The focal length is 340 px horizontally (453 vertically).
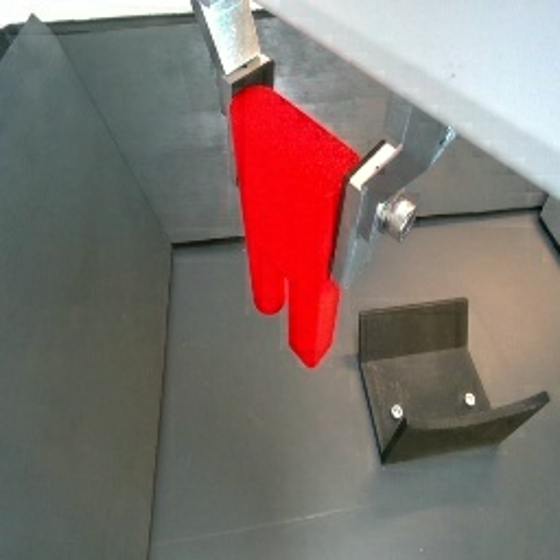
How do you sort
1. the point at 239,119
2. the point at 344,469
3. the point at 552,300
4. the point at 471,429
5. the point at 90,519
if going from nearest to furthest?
the point at 239,119 → the point at 90,519 → the point at 471,429 → the point at 344,469 → the point at 552,300

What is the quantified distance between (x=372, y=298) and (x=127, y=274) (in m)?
0.28

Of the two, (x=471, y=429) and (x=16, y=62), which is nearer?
(x=471, y=429)

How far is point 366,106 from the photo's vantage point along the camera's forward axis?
0.44m

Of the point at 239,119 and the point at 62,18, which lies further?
the point at 62,18

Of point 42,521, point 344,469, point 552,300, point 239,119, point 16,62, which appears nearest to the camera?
point 239,119

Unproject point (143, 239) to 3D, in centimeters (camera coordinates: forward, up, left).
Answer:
(39.3, 3.7, 15.0)

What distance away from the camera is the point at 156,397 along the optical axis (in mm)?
332

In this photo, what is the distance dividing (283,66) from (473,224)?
299 mm

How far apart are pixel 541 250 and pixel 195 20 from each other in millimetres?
491

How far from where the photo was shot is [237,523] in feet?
0.96

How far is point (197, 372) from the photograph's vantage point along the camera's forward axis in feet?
1.17

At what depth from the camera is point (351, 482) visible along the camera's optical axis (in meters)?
0.31

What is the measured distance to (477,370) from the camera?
0.36 m

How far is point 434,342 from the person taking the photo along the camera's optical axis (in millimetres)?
362

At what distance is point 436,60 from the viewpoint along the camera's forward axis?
0.07 meters

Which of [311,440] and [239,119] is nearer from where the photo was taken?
[239,119]

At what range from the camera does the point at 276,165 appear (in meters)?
0.12

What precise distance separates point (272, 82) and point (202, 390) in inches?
10.29

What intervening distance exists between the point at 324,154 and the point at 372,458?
0.27m

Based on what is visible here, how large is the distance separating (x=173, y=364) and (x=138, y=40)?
11.33 inches

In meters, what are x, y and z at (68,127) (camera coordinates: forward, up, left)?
(0.362, 0.123, 0.218)

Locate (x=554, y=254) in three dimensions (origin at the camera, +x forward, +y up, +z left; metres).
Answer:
(0.439, 0.027, -0.364)
